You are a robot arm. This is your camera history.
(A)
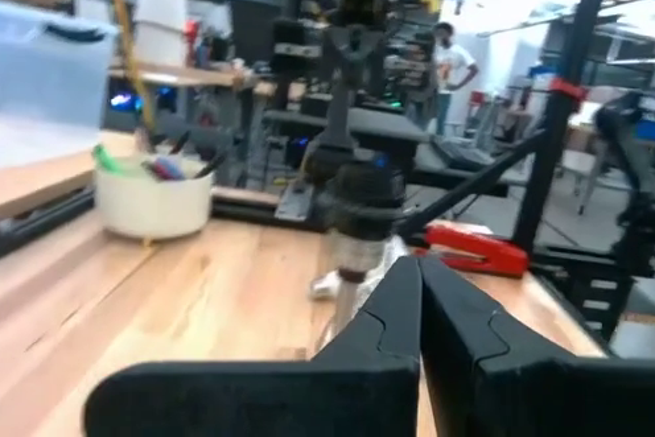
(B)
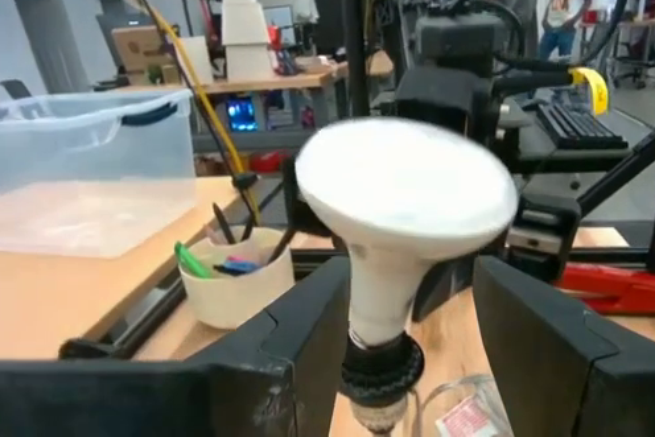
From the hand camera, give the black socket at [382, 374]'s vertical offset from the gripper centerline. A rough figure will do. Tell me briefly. Moving 0.12 meters down aligns it.
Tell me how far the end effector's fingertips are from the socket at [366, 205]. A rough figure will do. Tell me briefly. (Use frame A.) About 0.14 meters from the socket at [366, 205].
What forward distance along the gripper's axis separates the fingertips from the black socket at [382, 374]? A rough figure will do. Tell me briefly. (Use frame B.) Approx. 0.10 meters.
